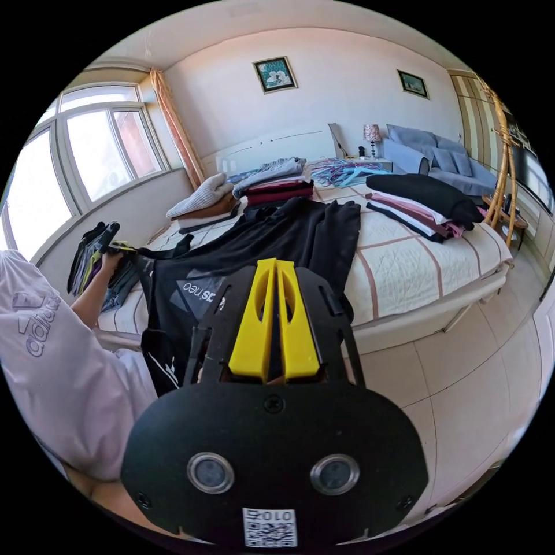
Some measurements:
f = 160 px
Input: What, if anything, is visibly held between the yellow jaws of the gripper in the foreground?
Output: Nothing visible
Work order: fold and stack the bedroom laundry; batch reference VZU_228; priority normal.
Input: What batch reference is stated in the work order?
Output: VZU_228
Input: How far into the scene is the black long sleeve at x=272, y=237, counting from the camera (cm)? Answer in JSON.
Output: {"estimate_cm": 44.2}
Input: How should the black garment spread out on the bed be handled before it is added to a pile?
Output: It should be laid flat, smoothed to remove creases, and folded neatly with its sleeves tucked in.
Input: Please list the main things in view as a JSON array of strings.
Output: ["bed", "black garment", "stacks of folded clothes", "sofa", "table lamp", "framed pictures", "window", "curtain", "person", "gripper"]
